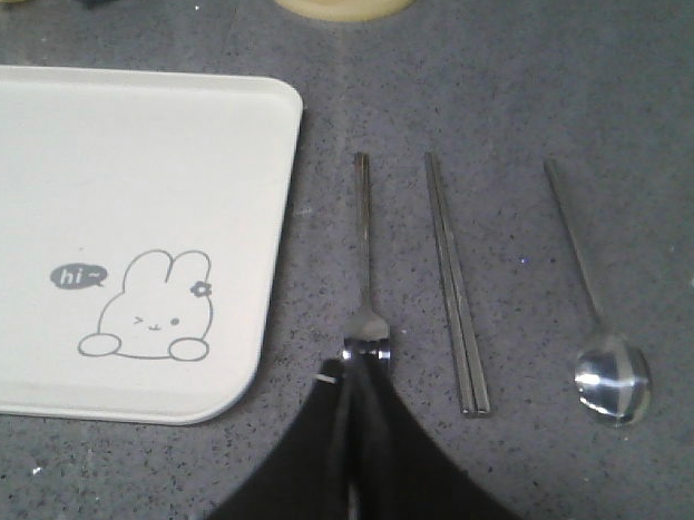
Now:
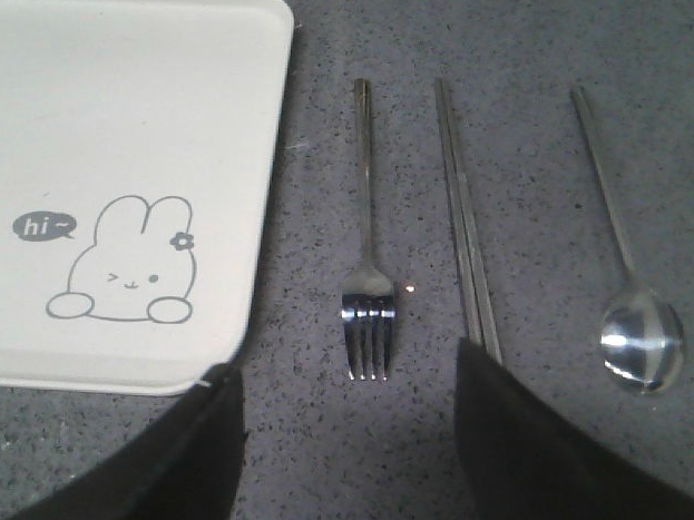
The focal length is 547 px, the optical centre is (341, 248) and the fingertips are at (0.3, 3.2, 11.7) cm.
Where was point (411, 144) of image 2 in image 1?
[405, 207]
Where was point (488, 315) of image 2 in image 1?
[474, 355]
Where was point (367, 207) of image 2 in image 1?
[366, 260]
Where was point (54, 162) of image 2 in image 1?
[88, 221]
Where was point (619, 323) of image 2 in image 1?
[592, 363]
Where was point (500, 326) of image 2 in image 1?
[486, 365]
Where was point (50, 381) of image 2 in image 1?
[80, 412]
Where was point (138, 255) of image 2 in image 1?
[162, 301]
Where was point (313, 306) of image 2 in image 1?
[317, 346]
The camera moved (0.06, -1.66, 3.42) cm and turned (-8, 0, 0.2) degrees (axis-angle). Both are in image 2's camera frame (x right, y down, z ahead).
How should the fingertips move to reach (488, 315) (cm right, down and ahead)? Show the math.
In image 1: (474, 355)
Lens distortion: small
With the camera's turn undone = (474, 355) rotated by (8, 0, -0.2) degrees = (472, 277)
Shift in y = 277 - 315 = -38 px
Pixels from centre = 277 - 248 = 29 px
Depth = (focal length * move down - pixels from centre * move ahead) / shift = (547 * (-1.66) - 29 * 3.42) / (-38) = (-908.02 - 99.18) / (-38) = -1007.2 / (-38) = 26.5 cm
Right of the camera = (x - centre x) * depth / focal length = (488 - 341) * 26.5 / 547 = 7.1 cm
Down from the camera = (y - centre y) * depth / focal length = (315 - 248) * 26.5 / 547 = 3.2 cm
Offset = (right, down, depth) - fingertips = (7.1, 3.2, 26.5) - (0.3, 3.2, 11.7) = (6.8, 0.0, 14.8) cm
Between the fingers? no
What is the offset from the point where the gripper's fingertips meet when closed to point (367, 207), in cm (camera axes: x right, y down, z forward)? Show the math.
In image 1: (366, 260)
Lens distortion: small
With the camera's turn undone = (366, 260) rotated by (8, 0, -0.2) degrees = (366, 183)
Shift in y = 183 - 207 = -24 px
Pixels from centre = 183 - 248 = -65 px
Depth = (focal length * move down - pixels from centre * move ahead) / shift = (547 * (-1.66) - (-65) * 3.42) / (-24) = (-908.02 - (-222.3)) / (-24) = -685.72 / (-24) = 28.6 cm
Right of the camera = (x - centre x) * depth / focal length = (367 - 341) * 28.6 / 547 = 1.4 cm
Down from the camera = (y - centre y) * depth / focal length = (207 - 248) * 28.6 / 547 = -2.1 cm
Offset = (right, down, depth) - fingertips = (1.4, -2.1, 28.6) - (0.3, 3.2, 11.7) = (1.1, -5.3, 16.9) cm
Between the fingers? no
